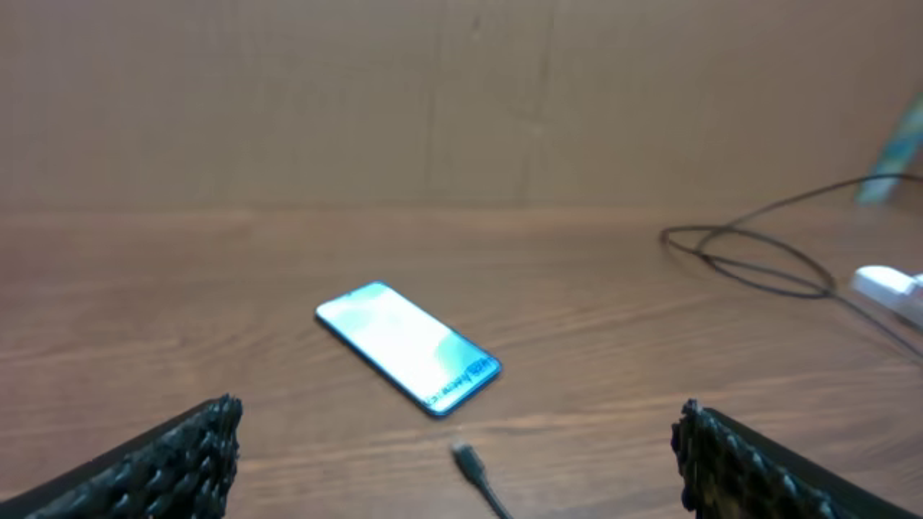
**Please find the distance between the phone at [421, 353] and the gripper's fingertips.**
~28 centimeters

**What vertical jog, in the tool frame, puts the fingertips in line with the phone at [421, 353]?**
16 centimeters down

